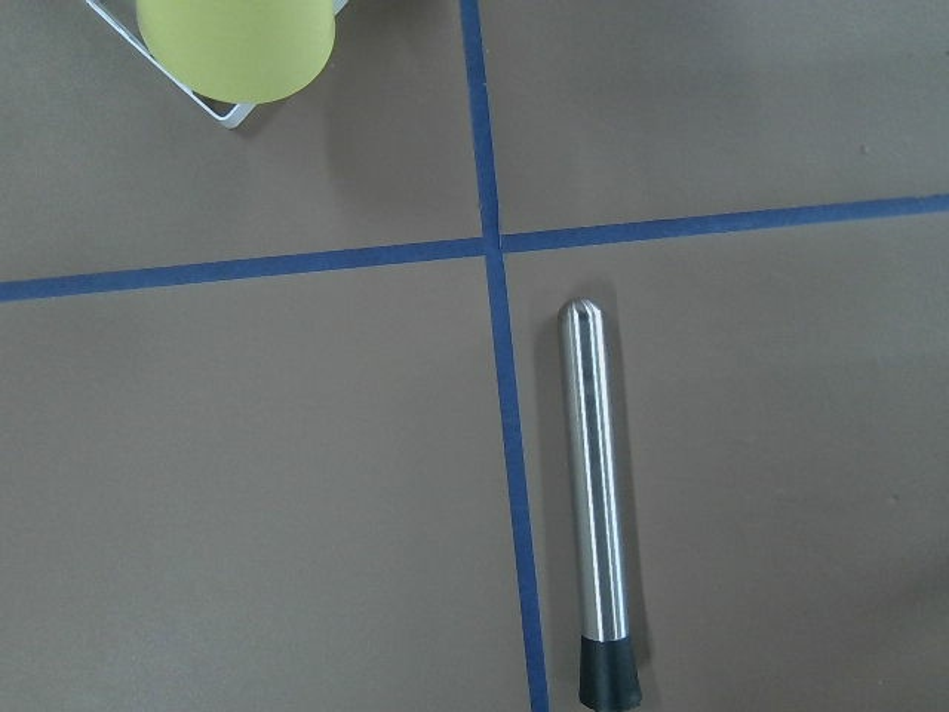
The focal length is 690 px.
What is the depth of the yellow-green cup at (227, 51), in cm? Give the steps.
True size ≈ 6.8 cm
Edge pixels: (150, 51), (329, 51)
Size in the image = 329 − 150 = 179 px
Distance from the camera = focal length × true size / size in the image = 690 × 6.8 / 179 = 26.2 cm
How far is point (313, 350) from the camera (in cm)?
36.2
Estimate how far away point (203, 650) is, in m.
0.36
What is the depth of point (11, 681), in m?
0.36
